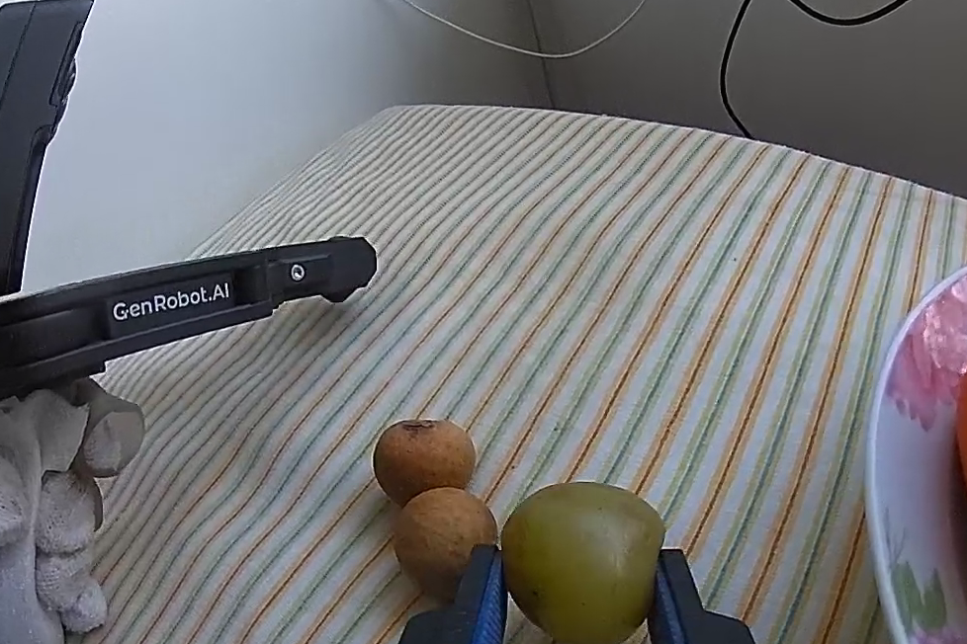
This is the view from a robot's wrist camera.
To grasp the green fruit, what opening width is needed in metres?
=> 0.029 m.
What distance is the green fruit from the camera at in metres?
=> 0.104 m.
